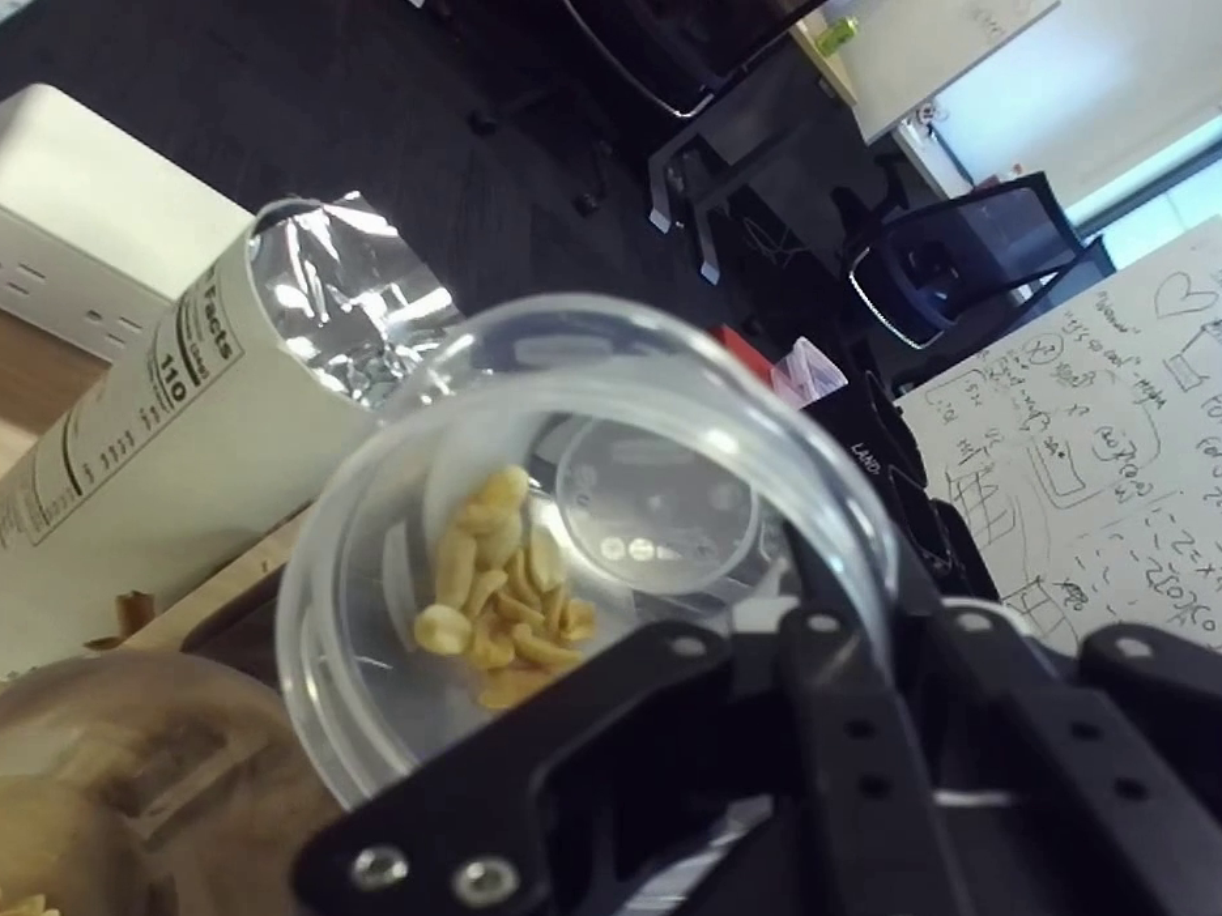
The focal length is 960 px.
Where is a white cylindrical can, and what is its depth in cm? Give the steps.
Pixel: (201, 442)
Opposite edges: (70, 410), (225, 562)
Span in pixels = sqrt((225 - 70)^2 + (562 - 410)^2) = 217 px
Physical span ≈ 5.9 cm
Distance from the camera = focal length * physical span / span in pixels = 960 * 5.9 / 217 = 26.1 cm
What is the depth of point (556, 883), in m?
0.10
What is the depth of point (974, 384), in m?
1.89
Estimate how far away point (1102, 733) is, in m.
0.10
